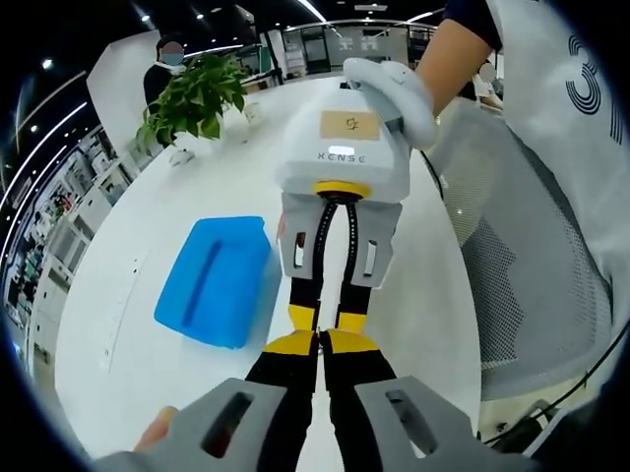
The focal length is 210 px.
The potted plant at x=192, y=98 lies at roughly 14.3 in from the camera.
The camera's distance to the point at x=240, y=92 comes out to 18.9 in.
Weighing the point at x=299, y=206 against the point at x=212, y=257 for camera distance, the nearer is the point at x=299, y=206.
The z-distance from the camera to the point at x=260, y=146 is 21.0 in.
